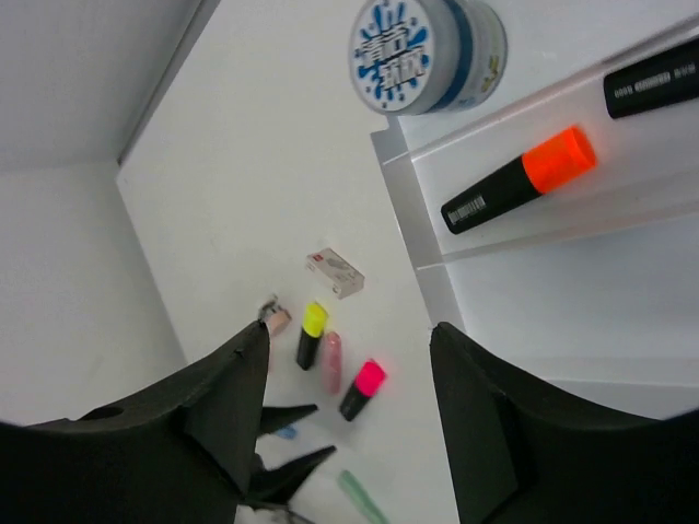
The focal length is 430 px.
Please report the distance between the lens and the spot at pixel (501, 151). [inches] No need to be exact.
It's 11 inches away.
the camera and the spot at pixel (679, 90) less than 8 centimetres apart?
No.
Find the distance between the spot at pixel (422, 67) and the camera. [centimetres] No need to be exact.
About 22 centimetres.
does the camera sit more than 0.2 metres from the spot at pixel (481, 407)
No.
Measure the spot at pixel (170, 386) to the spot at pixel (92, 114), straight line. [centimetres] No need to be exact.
Straight line: 84 centimetres.
